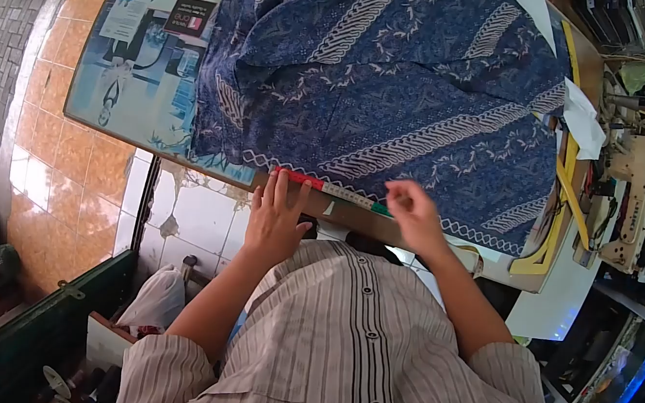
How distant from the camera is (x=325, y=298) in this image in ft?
1.138

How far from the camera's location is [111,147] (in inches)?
51.39

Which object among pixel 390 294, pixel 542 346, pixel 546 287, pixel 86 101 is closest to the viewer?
pixel 390 294

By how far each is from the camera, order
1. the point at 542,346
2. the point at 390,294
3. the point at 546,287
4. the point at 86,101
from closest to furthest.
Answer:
the point at 390,294 < the point at 86,101 < the point at 546,287 < the point at 542,346

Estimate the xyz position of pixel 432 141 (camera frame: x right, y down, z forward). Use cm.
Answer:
(21.0, -11.2, 53.2)

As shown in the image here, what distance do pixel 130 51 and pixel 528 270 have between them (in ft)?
3.431

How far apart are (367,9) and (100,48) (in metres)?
0.566

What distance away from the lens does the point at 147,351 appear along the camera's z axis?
281mm

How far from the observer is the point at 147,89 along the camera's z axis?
0.486 metres

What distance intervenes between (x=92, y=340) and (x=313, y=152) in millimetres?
872

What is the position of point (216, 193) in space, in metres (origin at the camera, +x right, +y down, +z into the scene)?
(-0.503, -0.036, 1.358)

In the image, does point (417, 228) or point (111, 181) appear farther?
point (111, 181)

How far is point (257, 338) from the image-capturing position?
1.030 ft

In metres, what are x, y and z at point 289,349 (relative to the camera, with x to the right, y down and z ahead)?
(-0.027, 0.133, 0.244)

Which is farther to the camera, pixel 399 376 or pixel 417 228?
pixel 417 228

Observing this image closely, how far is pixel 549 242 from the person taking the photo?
601mm

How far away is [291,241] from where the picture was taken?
0.492 m

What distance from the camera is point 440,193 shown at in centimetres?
55.6

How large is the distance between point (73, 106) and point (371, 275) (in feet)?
2.306

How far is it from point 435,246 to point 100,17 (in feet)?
2.692

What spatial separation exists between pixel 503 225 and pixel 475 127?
22.5cm

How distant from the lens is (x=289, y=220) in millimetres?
482

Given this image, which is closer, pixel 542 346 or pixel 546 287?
pixel 546 287
